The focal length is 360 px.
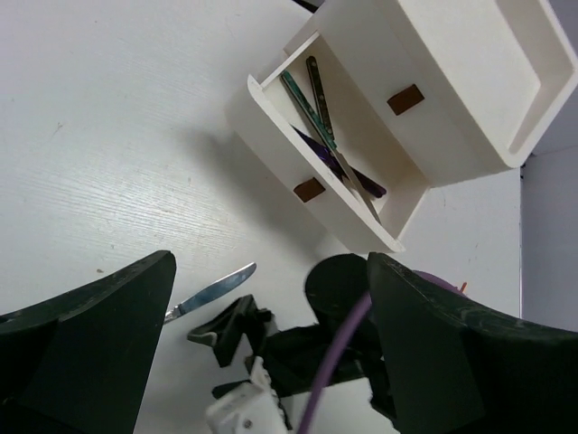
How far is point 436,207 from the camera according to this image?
0.697 meters

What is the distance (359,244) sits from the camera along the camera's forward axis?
45.1 centimetres

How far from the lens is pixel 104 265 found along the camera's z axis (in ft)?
1.316

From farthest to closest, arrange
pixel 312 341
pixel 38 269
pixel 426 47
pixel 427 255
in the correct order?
pixel 427 255
pixel 38 269
pixel 426 47
pixel 312 341

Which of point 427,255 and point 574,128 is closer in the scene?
point 427,255

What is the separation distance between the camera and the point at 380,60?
0.378 metres

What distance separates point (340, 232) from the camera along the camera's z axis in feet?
1.492

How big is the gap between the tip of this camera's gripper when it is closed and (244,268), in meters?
0.340

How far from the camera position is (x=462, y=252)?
28.22 inches

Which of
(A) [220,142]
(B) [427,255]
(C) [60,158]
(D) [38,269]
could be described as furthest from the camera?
(B) [427,255]

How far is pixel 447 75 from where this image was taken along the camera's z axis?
1.145 ft

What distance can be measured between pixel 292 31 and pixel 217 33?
13.6 centimetres

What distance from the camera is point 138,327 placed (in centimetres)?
11.5

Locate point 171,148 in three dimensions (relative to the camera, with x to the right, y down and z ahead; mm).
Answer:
(-143, -92, 456)

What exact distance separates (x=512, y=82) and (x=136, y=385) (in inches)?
19.80

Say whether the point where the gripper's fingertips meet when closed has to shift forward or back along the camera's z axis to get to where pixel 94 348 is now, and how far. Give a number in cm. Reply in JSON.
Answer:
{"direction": "back", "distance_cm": 6.1}

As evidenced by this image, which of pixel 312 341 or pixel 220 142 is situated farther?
pixel 220 142

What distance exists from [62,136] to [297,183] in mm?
273

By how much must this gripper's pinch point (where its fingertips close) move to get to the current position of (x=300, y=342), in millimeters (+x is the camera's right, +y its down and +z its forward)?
(22, 92, 168)

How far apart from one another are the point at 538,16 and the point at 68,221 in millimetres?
592

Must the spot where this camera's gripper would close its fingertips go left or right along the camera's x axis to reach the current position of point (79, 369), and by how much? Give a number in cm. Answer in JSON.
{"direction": "left", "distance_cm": 4.2}

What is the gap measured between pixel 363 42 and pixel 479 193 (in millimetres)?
541

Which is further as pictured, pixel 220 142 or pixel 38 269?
pixel 220 142

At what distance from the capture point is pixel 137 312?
11.4 cm

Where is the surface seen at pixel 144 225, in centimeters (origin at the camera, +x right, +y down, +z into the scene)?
(-16.6, 0.6, 42.8)

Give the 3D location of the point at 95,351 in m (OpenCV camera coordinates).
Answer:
(-0.048, 0.033, 0.089)

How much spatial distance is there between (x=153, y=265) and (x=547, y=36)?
52.8 centimetres
